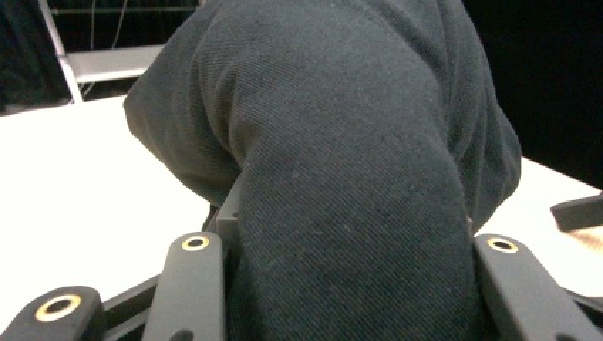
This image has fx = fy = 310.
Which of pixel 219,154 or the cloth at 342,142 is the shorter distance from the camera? The cloth at 342,142
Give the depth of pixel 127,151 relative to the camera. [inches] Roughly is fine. 12 in
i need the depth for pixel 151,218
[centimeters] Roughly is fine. 22 cm
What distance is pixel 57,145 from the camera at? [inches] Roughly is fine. 12 in
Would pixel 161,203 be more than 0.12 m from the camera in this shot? Yes
